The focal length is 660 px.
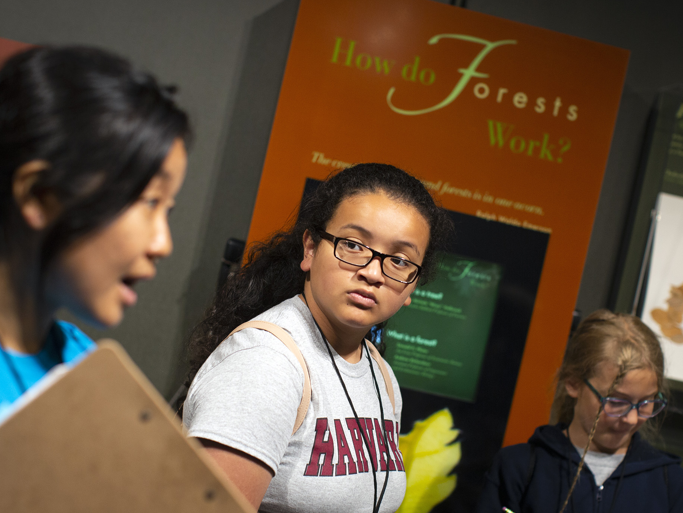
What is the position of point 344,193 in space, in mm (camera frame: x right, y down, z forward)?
(7, -155, 1623)

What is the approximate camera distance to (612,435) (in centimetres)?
210

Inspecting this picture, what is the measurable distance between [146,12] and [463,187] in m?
1.54

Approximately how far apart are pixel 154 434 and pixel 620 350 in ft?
5.92

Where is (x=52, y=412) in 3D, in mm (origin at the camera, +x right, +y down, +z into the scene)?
(-297, 161, 673)

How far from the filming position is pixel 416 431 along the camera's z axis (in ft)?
8.80

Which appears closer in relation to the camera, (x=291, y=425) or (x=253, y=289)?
(x=291, y=425)

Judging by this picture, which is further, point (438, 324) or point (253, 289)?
point (438, 324)

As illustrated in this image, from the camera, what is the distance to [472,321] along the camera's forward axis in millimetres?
2798

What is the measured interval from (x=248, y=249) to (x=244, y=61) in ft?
3.01

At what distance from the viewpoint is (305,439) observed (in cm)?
130

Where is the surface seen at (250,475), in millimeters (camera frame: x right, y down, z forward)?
(-158, 381, 1136)

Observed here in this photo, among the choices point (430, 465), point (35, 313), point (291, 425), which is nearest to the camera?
point (35, 313)

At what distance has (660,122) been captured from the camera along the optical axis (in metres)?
3.05

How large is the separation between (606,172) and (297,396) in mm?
2394

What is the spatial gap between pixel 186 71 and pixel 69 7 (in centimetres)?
54

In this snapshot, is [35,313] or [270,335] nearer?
[35,313]

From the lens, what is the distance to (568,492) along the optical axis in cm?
204

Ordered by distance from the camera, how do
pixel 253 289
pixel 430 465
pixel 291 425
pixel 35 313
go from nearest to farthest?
pixel 35 313 → pixel 291 425 → pixel 253 289 → pixel 430 465

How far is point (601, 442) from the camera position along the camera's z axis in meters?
2.11

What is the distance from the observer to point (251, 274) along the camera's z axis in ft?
5.85

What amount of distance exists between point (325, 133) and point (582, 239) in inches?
47.5

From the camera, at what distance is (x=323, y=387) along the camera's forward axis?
140 centimetres
